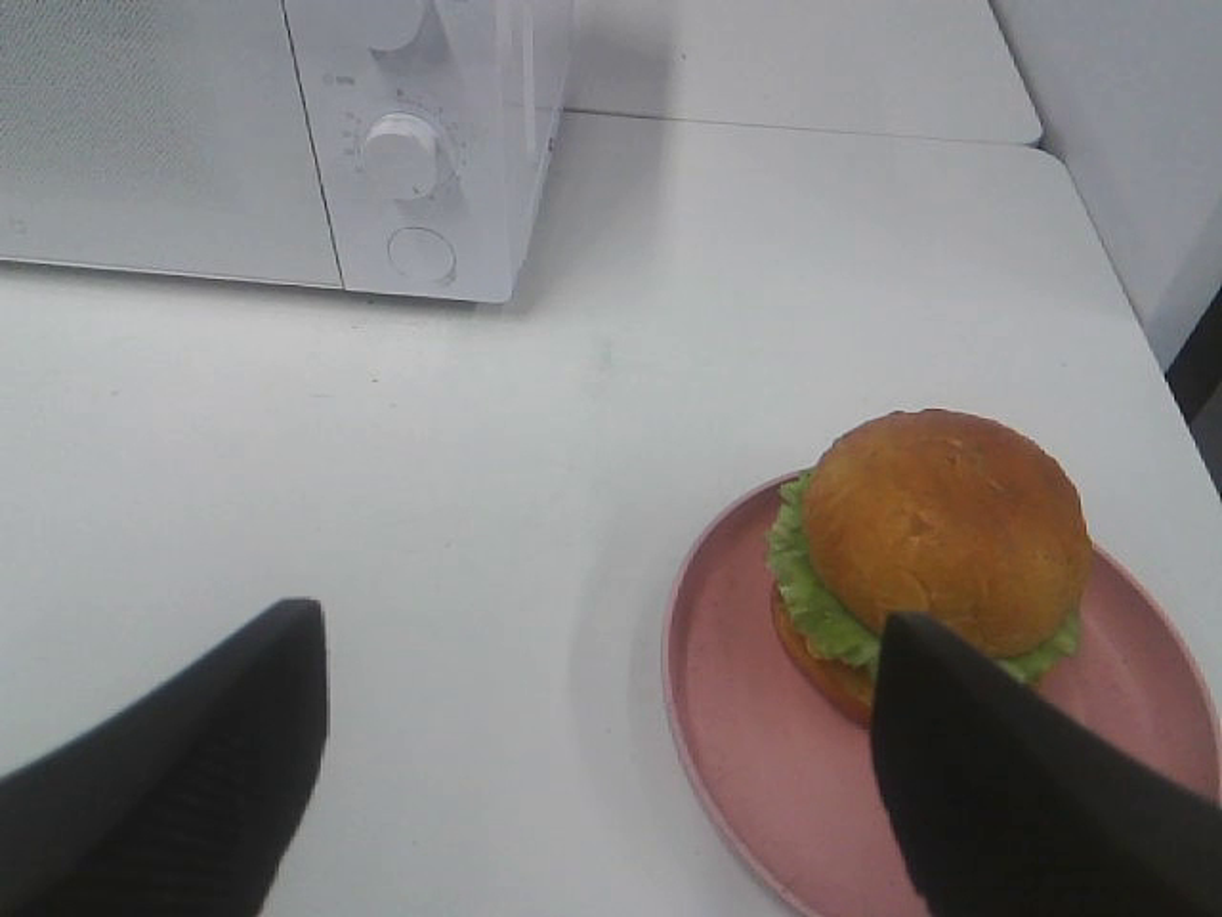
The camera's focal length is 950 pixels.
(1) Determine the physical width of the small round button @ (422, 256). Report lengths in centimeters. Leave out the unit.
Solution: 3.5
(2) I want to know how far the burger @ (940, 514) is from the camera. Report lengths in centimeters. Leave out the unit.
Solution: 31.3
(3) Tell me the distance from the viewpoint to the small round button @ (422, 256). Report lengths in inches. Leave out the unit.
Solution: 19.5
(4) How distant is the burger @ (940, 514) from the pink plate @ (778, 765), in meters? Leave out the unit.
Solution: 0.114
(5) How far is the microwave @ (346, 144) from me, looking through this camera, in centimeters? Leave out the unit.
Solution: 44.9
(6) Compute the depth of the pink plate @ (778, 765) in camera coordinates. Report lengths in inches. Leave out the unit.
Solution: 13.9
